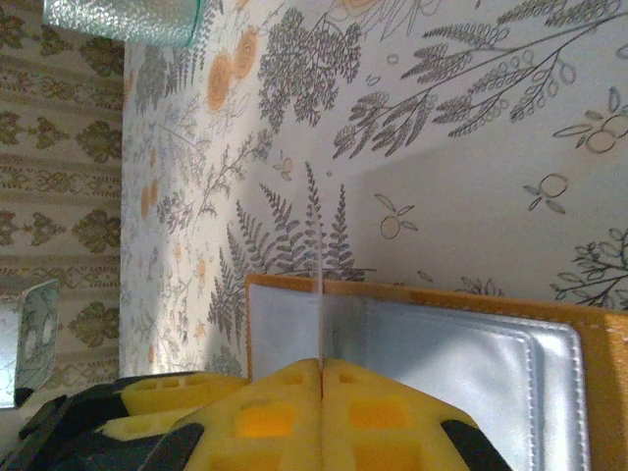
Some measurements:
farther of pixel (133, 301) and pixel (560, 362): Pixel (133, 301)
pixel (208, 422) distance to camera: 6 cm
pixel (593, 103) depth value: 8 cm
